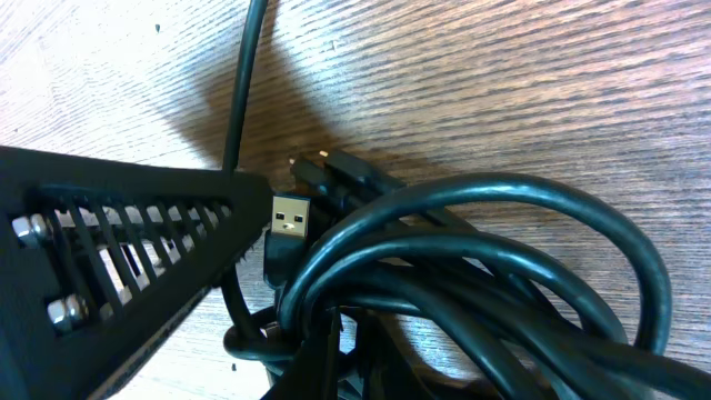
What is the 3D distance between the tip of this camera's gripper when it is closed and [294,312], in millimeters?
17

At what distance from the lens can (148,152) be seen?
183 millimetres

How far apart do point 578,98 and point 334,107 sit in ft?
0.245

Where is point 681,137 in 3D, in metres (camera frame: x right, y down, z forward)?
(0.081, -0.015, 0.087)

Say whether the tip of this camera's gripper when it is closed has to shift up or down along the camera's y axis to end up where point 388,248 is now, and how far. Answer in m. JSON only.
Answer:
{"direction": "up", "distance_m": 0.023}

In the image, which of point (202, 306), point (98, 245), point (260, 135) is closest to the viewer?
point (98, 245)

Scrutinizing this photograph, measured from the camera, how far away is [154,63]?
16.6 cm

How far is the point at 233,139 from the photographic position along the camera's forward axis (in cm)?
14.7

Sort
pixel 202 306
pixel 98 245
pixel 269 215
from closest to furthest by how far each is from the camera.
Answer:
1. pixel 98 245
2. pixel 269 215
3. pixel 202 306

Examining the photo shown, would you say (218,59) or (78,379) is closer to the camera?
(78,379)

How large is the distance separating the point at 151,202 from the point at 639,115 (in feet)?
0.446

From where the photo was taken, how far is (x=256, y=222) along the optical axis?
11.9cm

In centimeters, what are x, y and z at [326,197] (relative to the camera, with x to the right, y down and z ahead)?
(-0.9, -0.1, 12.0)

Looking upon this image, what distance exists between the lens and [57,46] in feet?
0.652

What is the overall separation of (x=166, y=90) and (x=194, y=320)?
12.2 centimetres

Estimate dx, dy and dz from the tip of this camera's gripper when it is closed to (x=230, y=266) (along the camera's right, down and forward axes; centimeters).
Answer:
(-4.0, -1.3, 2.3)

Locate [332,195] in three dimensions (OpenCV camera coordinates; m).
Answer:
(-0.006, -0.001, 0.118)

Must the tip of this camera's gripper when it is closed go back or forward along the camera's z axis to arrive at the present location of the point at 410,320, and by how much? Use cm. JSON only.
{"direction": "forward", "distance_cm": 4.0}

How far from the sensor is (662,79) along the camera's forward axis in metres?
0.087

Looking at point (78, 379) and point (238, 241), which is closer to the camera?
point (78, 379)

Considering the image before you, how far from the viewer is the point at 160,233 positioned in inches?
4.36

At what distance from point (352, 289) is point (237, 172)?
2.20 inches

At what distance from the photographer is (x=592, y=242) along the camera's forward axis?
102 mm

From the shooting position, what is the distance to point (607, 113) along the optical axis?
9.3 centimetres

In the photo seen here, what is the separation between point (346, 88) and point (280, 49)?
1.22 inches

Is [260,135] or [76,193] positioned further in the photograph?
[260,135]

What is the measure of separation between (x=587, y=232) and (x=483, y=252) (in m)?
0.044
